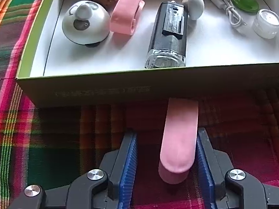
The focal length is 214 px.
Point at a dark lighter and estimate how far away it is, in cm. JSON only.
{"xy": [168, 35], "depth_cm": 14.9}
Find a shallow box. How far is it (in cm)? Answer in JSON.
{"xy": [172, 83], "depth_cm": 12.7}
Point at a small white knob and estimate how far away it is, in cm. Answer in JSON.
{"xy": [196, 5], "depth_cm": 17.8}
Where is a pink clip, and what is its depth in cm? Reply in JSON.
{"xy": [178, 142], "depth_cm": 10.9}
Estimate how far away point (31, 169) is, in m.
0.108
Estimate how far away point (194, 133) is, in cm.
11.3
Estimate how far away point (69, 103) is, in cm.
13.0
